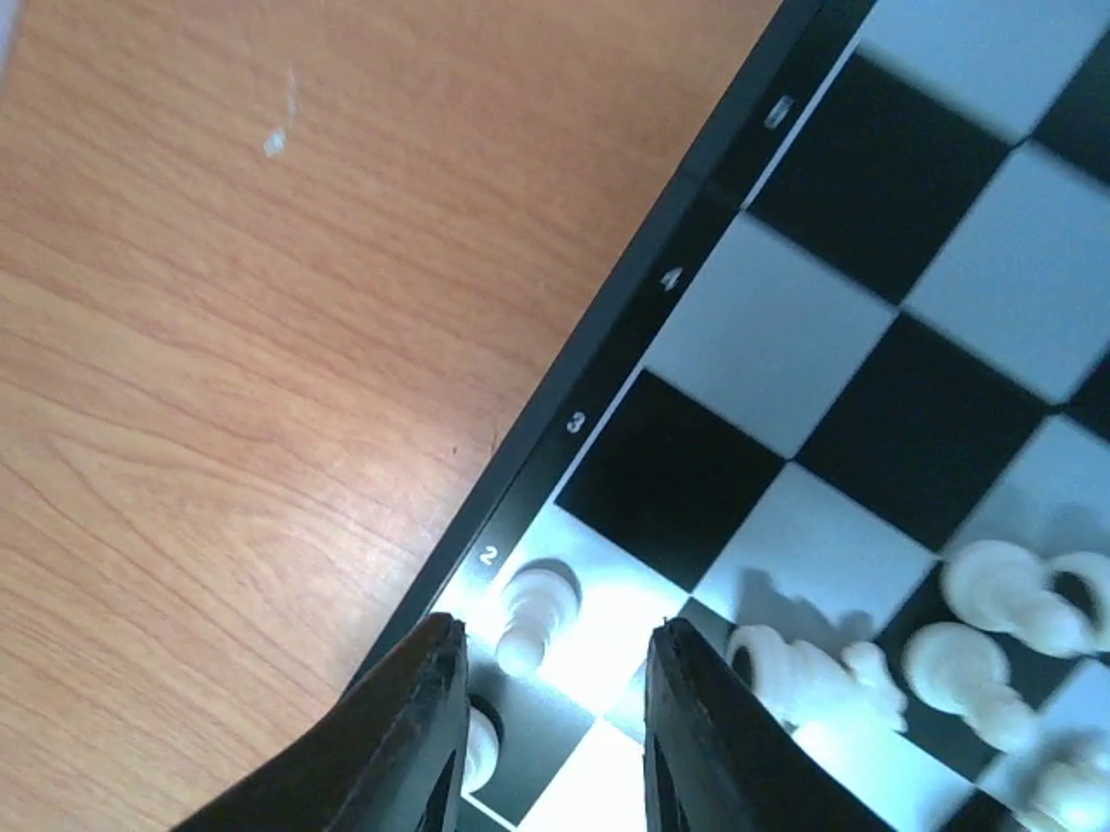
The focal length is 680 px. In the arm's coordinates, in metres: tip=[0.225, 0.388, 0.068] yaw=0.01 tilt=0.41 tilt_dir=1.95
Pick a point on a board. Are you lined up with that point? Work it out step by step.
Board: at (842, 382)
Spot straight below the gripper: (594, 561)
Offset right in the picture ≈ 0.044 m
Offset up in the picture ≈ 0.035 m
Picture right, in the arm's axes = (cos(yaw), sin(yaw)) = (cos(0.01), sin(0.01)) = (1.000, 0.010)
Picture up, in the arm's axes = (-sin(yaw), cos(yaw)) = (-0.010, 1.000)
Move = offset right · picture right + offset up · picture up = 0.044 · (1.000, 0.010) + 0.035 · (-0.010, 1.000) = (0.044, 0.035) m
New position = tip + move = (0.225, 0.388) + (0.044, 0.035) = (0.269, 0.423) m
Length of the move = √(0.044² + 0.035²) = 0.056 m
Lined up (within 0.02 m)? 0.056 ≥ 0.02, so no
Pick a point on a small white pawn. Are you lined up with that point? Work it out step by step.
Small white pawn: at (541, 602)
Spot straight below the gripper: (594, 561)
Offset right in the picture ≈ -0.009 m
Offset up in the picture ≈ -0.006 m
Picture right, in the arm's axes = (cos(yaw), sin(yaw)) = (cos(0.01), sin(0.01)) = (1.000, 0.010)
Picture up, in the arm's axes = (-sin(yaw), cos(yaw)) = (-0.010, 1.000)
Move = offset right · picture right + offset up · picture up = -0.009 · (1.000, 0.010) + (-0.006) · (-0.010, 1.000) = (-0.009, -0.006) m
New position = tip + move = (0.225, 0.388) + (-0.009, -0.006) = (0.216, 0.382) m
Length of the move = √((-0.009)² + (-0.006)²) = 0.011 m
Lined up (within 0.02 m)? 0.011 < 0.02, so yes
